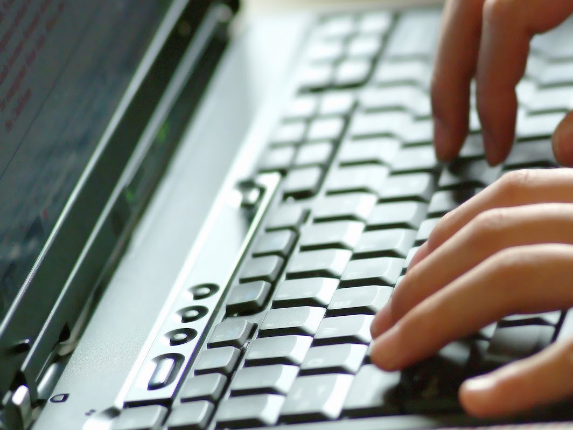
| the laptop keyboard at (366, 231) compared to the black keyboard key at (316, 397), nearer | The black keyboard key. |
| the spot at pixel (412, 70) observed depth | 62.7 centimeters. |
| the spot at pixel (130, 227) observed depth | 57.1 centimeters. |
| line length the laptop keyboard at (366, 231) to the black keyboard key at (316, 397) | 8.3 centimeters. |
